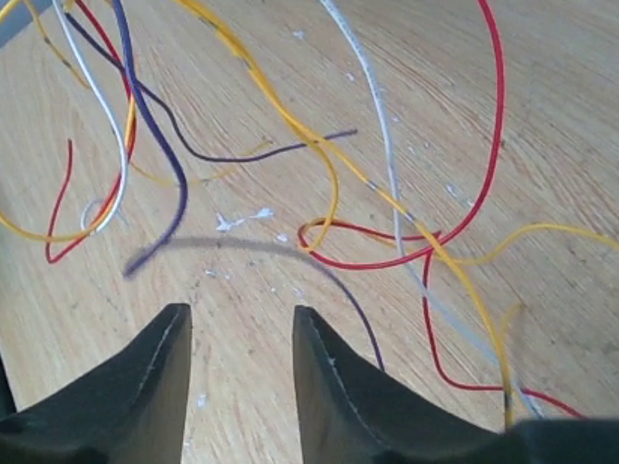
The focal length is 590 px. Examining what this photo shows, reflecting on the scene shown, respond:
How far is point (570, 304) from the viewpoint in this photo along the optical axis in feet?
0.944

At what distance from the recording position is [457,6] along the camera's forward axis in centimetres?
40.2

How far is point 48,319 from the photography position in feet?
1.316

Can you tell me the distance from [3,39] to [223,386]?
1.810 ft

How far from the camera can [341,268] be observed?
33.9cm

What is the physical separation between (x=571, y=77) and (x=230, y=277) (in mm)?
228

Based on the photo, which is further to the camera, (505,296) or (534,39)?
(534,39)

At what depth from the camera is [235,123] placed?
1.396ft

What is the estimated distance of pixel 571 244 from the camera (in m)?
0.301

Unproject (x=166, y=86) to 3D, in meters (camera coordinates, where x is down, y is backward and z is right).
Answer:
(-0.119, -0.475, -0.117)

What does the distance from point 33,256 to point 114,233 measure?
7.6cm

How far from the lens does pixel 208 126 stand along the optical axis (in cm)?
43.4

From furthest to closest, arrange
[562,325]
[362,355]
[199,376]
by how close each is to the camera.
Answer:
[199,376], [362,355], [562,325]

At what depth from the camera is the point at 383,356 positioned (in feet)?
1.004

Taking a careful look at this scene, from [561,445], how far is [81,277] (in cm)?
41.5

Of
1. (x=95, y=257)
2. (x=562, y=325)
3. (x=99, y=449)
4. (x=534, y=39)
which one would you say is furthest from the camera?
(x=95, y=257)

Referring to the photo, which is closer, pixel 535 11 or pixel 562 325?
pixel 562 325

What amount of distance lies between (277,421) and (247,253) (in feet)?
0.351

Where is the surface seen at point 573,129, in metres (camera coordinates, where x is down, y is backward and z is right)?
(-0.055, -0.330, 0.141)

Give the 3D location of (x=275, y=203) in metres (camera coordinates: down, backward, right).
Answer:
(-0.018, -0.378, -0.022)

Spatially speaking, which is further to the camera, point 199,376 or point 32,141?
point 32,141

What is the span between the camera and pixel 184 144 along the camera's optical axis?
1.425 feet

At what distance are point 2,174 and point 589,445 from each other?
0.554m
